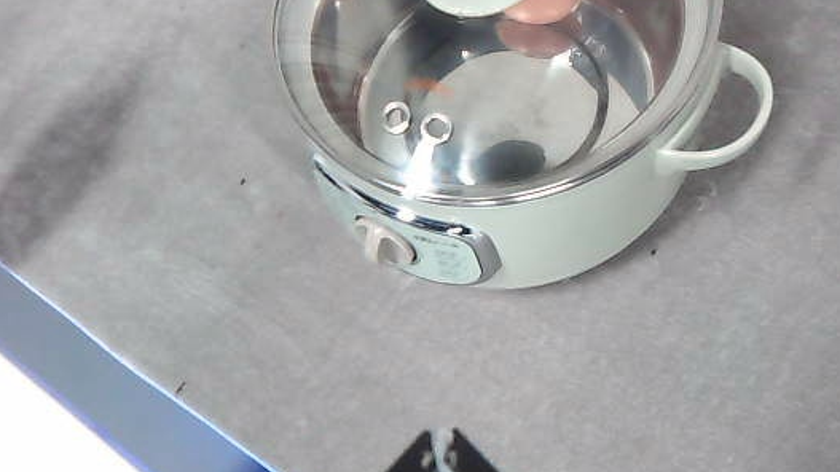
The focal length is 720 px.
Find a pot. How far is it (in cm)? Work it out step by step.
Pixel: (557, 232)
Edge pixels: (294, 110), (772, 110)
Size in the image = 772 - 294 = 478 px
Real size ≈ 24.5 cm
Depth = focal length × real size / size in the image = 720 × 24.5 / 478 = 36.9 cm
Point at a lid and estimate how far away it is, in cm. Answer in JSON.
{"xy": [493, 59], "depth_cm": 50.2}
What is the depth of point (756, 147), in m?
0.480
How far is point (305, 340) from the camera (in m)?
0.488
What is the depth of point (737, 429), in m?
0.424
